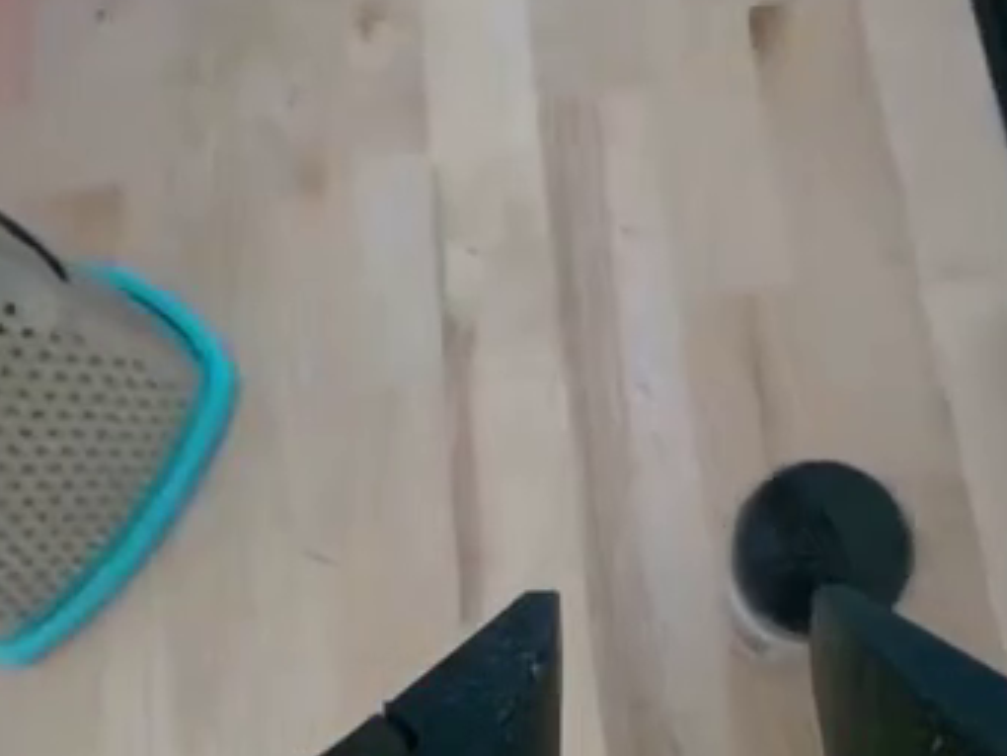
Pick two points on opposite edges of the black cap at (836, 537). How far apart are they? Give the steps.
Actual size ~ 4.4 cm
Opposite edges: (733, 572), (902, 516)
Apparent size = sqrt((902 - 733)**2 + (572 - 516)**2) = 178 px
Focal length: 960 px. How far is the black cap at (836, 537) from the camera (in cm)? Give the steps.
Distance = focal length * actual size / apparent size = 960 * 4.4 / 178 = 23.7 cm
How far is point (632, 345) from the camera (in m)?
0.37
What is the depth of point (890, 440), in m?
0.35
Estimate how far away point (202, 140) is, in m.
0.42
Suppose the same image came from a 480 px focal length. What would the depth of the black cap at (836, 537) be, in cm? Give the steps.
Distance = focal length * actual size / apparent size = 480 * 4.4 / 178 = 11.9 cm
